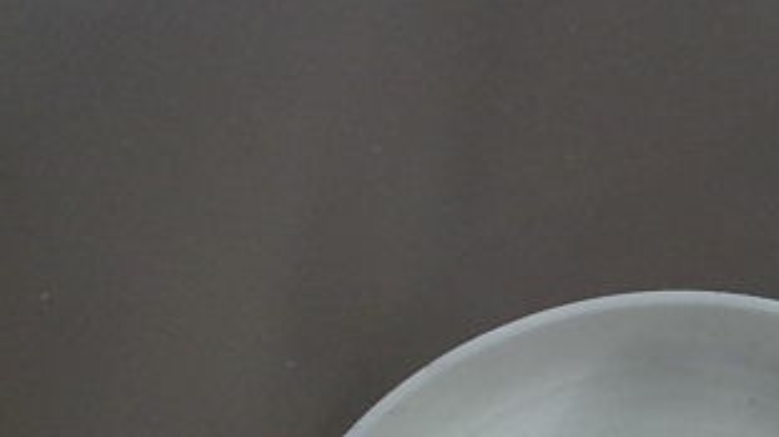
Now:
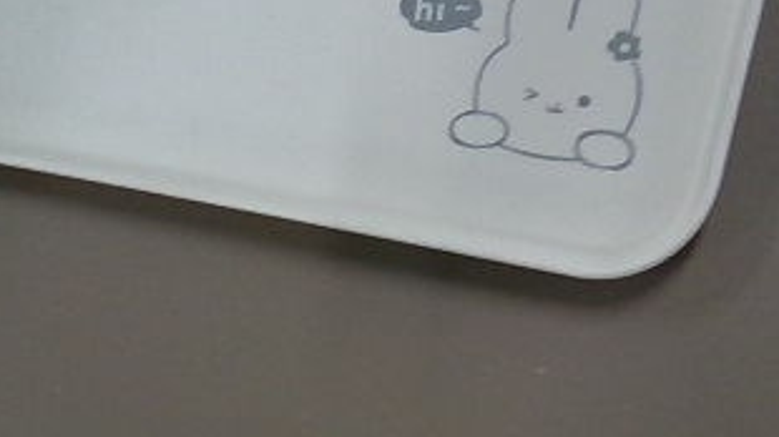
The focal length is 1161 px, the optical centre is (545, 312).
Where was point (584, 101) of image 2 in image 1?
out of view
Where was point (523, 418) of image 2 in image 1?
out of view
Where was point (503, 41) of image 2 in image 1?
out of view
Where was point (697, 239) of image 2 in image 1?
out of view
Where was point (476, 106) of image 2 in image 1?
out of view
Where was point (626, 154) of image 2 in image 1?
out of view
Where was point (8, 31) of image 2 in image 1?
out of view
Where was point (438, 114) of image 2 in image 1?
out of view
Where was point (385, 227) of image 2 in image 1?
out of view
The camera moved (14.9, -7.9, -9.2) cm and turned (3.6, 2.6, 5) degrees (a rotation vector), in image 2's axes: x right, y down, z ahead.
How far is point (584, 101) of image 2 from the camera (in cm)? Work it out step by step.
In image 1: out of view, so can't triangulate
Estimated depth ≈ 36.0 cm
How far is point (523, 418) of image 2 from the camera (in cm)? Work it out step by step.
In image 1: out of view, so can't triangulate
Estimated depth ≈ 34.6 cm
